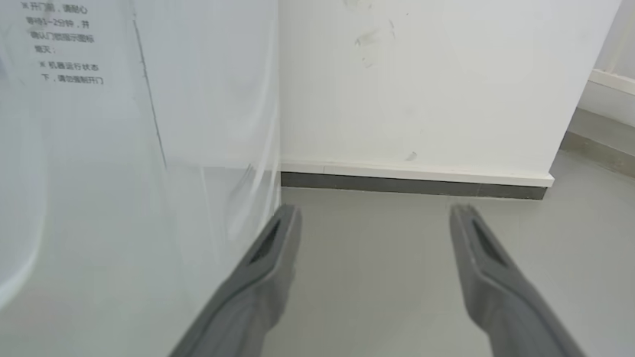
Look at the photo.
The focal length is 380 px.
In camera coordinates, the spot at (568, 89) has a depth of 78.3 cm.
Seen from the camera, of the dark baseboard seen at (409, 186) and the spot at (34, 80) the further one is the dark baseboard seen at (409, 186).
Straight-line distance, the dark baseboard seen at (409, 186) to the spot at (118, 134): 80.4 cm.
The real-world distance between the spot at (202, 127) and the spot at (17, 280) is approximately 17.8 cm.
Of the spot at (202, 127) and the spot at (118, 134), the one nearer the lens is the spot at (118, 134).
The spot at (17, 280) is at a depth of 30.4 cm.
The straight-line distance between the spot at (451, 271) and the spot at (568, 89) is 49.1 cm.
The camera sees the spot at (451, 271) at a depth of 73.6 cm.
